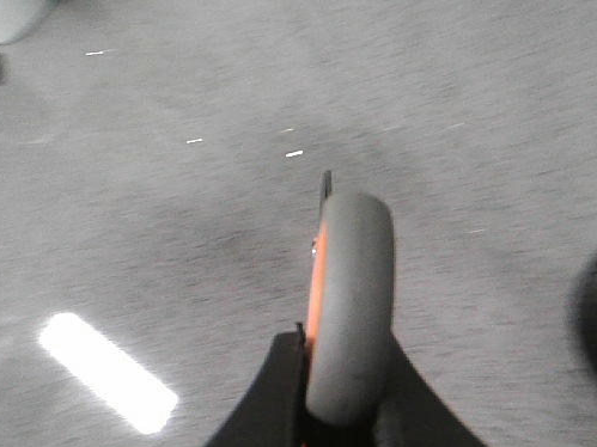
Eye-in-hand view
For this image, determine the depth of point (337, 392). Somewhere near 8.1 centimetres.
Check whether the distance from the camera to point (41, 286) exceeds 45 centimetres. Yes
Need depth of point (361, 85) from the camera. It's 51.2 centimetres away.
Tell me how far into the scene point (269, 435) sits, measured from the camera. About 7.9 centimetres.
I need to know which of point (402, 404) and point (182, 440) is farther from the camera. That's point (182, 440).
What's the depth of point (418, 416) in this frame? I'd say 8.0 centimetres.
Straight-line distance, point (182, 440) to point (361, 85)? approx 31.9 centimetres
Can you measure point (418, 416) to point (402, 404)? ~0.4 centimetres
